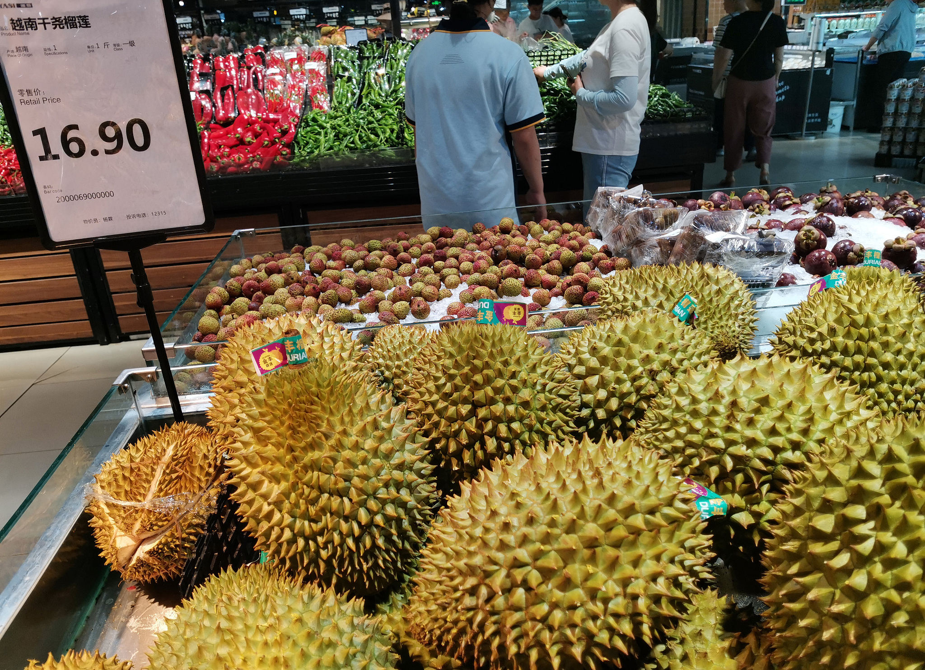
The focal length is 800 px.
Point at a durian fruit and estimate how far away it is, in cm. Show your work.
Location: (559, 560)
Opposite edges: (406, 616), (698, 516)
Size in pixels = √((698 − 406)² + (616 − 516)²) = 309 px
Actual size ≈ 25.0 cm
Depth = focal length × actual size / size in pixels = 800 × 25.0 / 309 = 64.7 cm
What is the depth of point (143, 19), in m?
0.91
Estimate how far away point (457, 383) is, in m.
0.86
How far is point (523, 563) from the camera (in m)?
0.64
